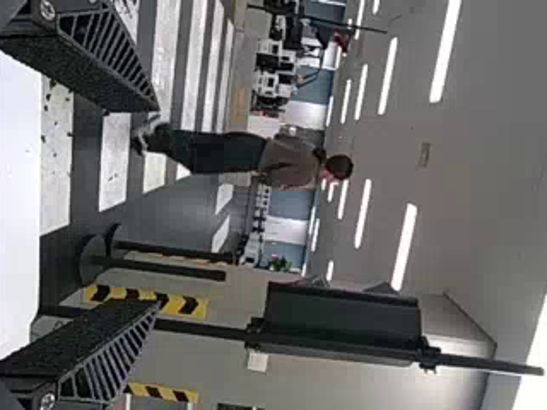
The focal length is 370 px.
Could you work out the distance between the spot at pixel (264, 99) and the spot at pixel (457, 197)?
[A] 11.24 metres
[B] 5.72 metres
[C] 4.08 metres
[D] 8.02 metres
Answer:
D
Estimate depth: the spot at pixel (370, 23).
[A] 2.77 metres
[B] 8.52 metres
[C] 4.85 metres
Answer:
B
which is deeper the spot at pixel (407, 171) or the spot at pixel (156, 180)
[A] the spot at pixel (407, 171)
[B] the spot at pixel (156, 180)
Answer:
A
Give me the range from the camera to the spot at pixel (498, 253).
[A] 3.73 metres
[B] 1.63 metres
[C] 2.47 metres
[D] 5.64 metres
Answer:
C
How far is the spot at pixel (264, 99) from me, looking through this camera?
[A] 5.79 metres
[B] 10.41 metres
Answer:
B
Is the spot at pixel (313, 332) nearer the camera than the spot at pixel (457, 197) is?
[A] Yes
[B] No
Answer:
A
